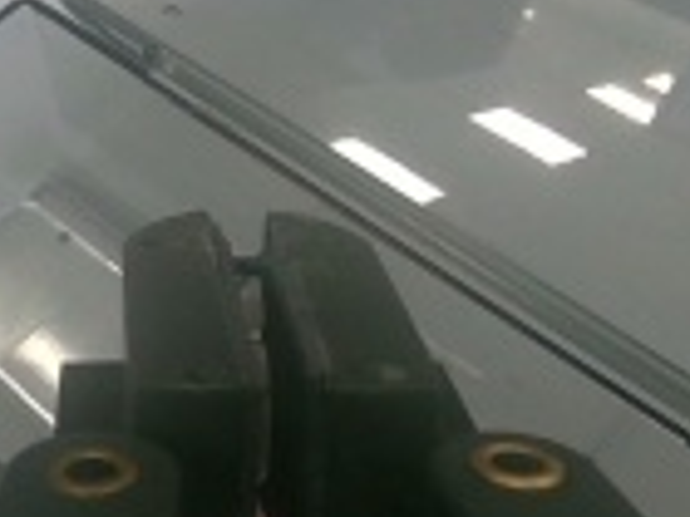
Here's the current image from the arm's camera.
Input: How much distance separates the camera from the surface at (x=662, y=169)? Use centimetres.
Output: That's 22.4 centimetres.
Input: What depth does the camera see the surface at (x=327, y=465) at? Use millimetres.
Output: Close to 79 millimetres.
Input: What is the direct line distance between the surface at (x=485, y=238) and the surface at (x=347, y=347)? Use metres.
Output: Just about 0.132 metres.
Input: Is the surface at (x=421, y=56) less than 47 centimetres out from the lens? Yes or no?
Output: Yes.
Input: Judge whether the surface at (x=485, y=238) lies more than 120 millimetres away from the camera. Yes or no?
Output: Yes.
